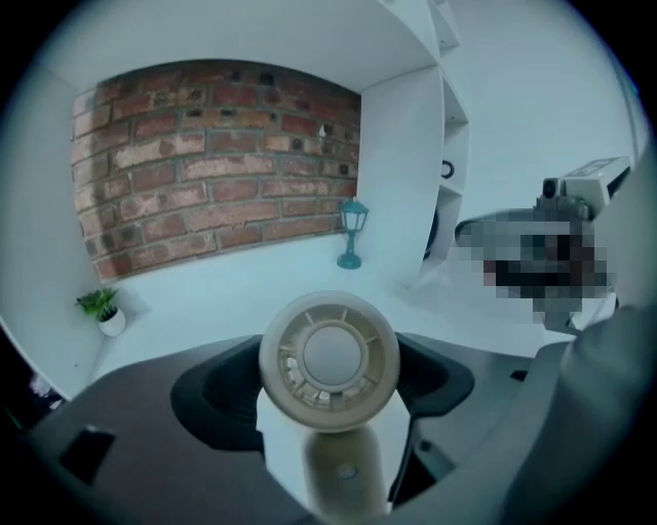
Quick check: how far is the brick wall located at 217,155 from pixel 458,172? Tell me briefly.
Around 722 millimeters.

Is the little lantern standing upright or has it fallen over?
Standing upright

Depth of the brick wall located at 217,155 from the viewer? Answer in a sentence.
It's 284 millimeters away.

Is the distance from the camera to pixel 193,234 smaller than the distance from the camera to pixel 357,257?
yes

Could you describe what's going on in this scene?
A gripper's dark jaws are around a round, pale beige object with a ribbed, wheel-like face. Behind it is a white surface with a small potted plant and a lantern in front of a brick-patterned panel. White shelving stands to the right, near another device that is partly pixelated.

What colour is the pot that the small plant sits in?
White

